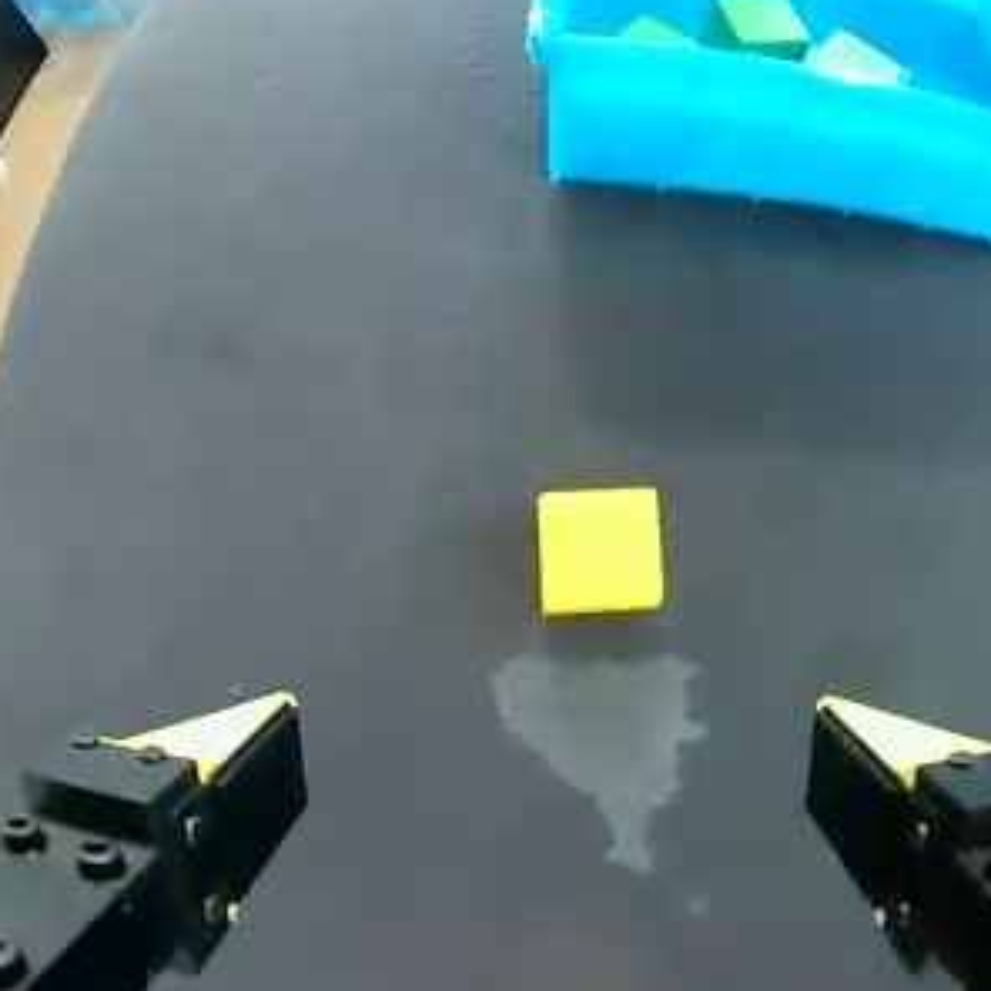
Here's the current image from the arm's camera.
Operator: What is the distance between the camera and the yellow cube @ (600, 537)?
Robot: 17.9 cm.
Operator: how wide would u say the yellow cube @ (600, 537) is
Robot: 3.1 cm.
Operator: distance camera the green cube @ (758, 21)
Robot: 21.3 cm.
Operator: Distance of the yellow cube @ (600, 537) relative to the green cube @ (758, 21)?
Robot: 19.1 cm.
